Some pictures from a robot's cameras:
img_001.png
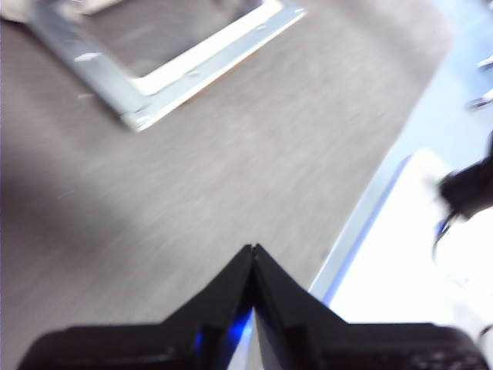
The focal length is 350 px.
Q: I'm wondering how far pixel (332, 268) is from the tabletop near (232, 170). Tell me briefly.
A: It comes to 15 cm.
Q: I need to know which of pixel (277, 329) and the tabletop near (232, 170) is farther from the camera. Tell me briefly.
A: It would be the tabletop near (232, 170).
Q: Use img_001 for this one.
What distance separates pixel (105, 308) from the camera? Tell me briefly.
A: Roughly 28 cm from the viewpoint.
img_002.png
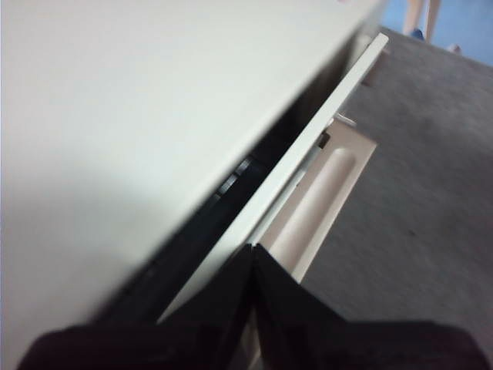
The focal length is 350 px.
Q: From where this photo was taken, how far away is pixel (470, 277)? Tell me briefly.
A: Its depth is about 34 cm.
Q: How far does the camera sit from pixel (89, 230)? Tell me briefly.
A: 12 cm or so.
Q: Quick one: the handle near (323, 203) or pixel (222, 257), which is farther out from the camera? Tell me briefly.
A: The handle near (323, 203), it's more distant.
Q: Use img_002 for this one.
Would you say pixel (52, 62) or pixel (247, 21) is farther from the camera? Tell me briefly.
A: Pixel (247, 21) is deeper.
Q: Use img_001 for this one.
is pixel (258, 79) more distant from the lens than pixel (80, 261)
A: Yes
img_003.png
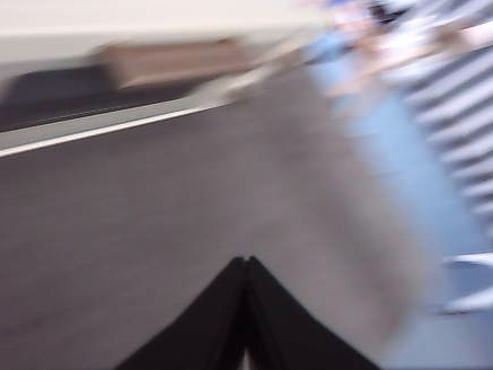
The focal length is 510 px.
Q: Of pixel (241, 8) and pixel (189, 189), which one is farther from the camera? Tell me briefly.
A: Looks like pixel (189, 189).
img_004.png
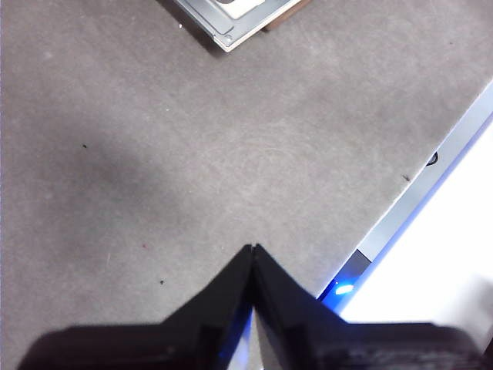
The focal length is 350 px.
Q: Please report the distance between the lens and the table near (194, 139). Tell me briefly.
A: It's about 35 cm away.
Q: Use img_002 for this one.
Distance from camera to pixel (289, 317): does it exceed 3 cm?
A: Yes
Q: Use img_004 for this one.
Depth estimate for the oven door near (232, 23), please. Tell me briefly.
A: Estimated at 35 cm.
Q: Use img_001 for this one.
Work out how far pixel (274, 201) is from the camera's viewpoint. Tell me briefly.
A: About 39 cm.
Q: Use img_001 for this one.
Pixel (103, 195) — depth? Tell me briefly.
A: It's about 32 cm away.
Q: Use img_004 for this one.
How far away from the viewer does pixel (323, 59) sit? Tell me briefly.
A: I'd estimate 41 cm.
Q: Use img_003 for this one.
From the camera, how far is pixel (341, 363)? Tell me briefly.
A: I'd say 8 cm.
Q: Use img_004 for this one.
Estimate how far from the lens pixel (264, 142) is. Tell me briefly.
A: Looks like 36 cm.
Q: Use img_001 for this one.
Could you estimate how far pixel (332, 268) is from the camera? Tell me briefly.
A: That's 39 cm.
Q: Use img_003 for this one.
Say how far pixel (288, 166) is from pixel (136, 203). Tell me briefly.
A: I get 25 cm.
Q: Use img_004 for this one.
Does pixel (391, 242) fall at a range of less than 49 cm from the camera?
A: Yes
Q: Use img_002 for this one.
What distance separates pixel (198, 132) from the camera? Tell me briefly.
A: It's 15 cm away.
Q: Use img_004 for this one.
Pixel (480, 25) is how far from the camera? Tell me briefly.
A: 47 cm.
